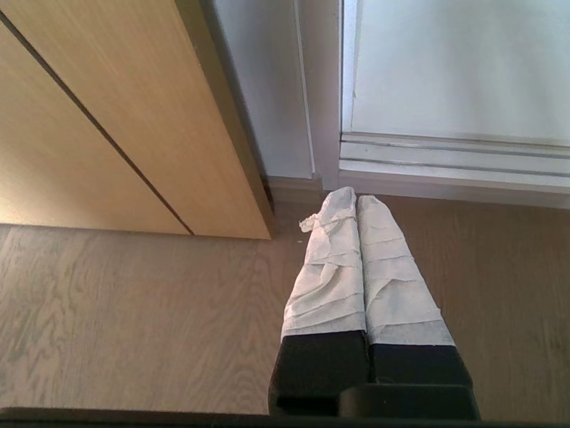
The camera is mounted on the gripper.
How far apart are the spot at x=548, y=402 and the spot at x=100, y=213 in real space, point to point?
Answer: approximately 30.9 inches
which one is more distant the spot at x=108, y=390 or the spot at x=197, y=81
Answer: the spot at x=108, y=390
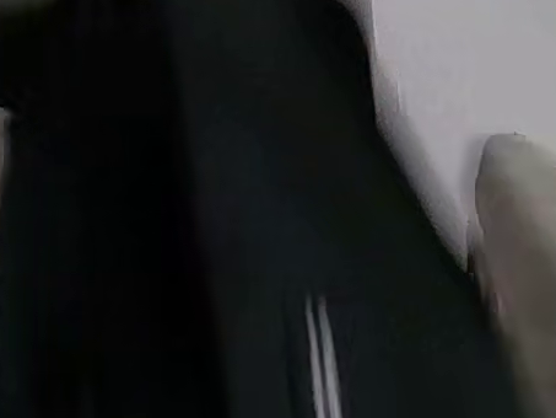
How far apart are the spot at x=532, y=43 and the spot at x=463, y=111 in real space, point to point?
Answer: approximately 3.2 inches
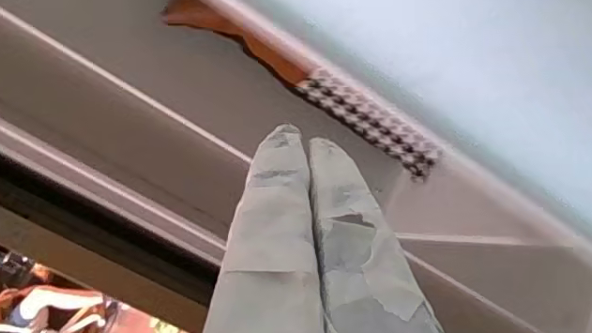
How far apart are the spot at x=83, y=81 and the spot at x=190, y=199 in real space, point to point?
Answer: approximately 7.5 inches
